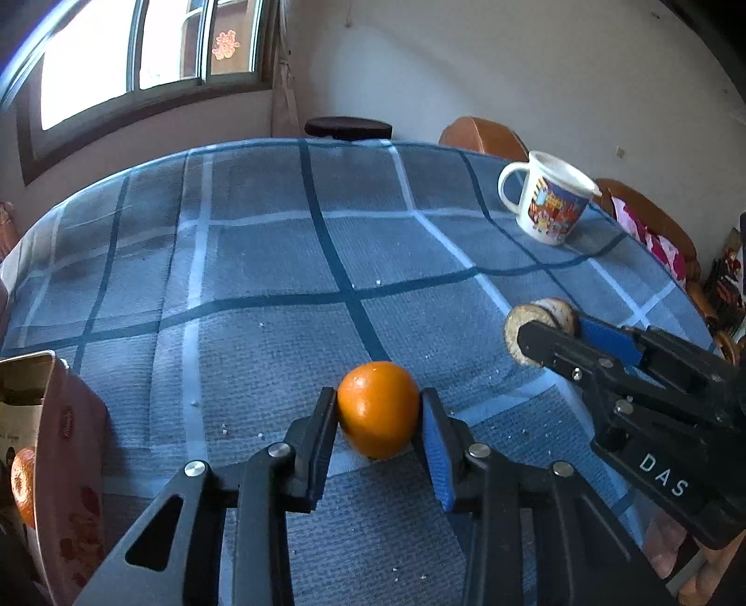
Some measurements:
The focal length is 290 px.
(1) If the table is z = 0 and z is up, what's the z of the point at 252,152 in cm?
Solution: 5.2 cm
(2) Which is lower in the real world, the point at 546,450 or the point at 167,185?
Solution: the point at 546,450
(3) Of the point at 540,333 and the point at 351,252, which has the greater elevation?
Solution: the point at 540,333
